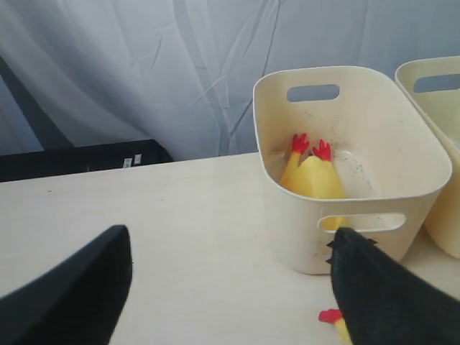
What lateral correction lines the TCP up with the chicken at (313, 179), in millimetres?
99 mm to the right.
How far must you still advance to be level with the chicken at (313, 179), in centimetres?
28.6 cm.
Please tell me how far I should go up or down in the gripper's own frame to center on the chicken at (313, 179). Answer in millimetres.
102 mm down.
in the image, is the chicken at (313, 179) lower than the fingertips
No.
